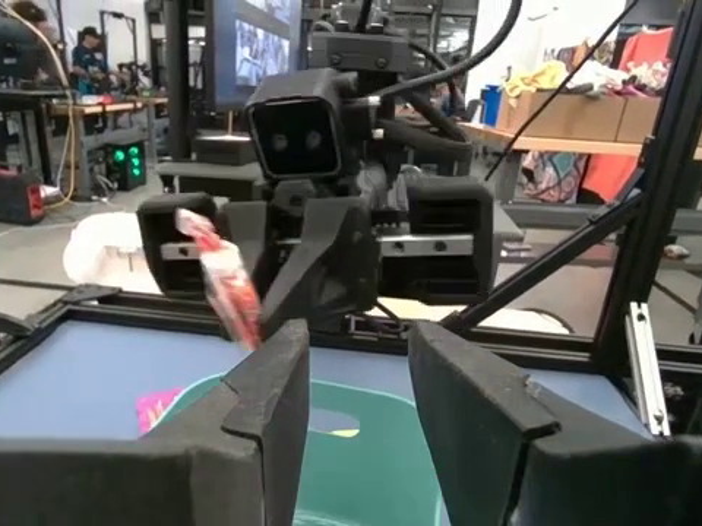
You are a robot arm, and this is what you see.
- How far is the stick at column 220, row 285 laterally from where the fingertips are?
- Maybe 43 millimeters to the left.
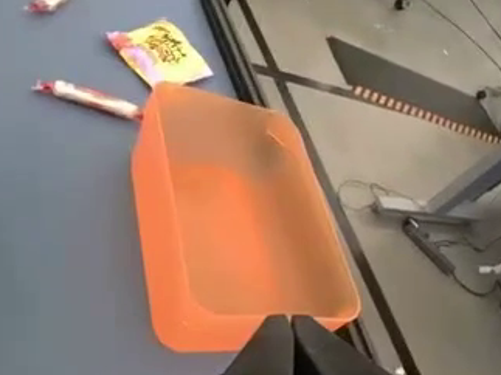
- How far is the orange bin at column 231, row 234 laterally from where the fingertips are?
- Maybe 19 millimeters to the left.
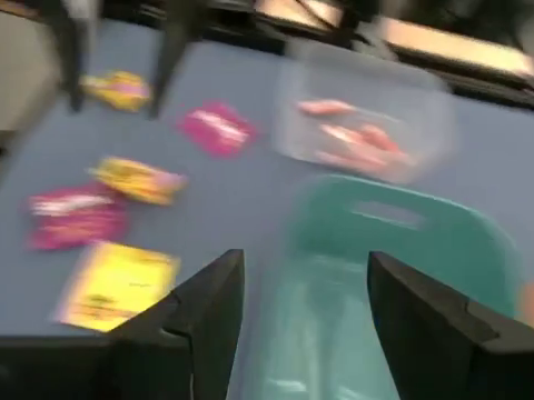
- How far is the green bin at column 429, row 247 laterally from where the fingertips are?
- Maybe 132 millimeters to the right.
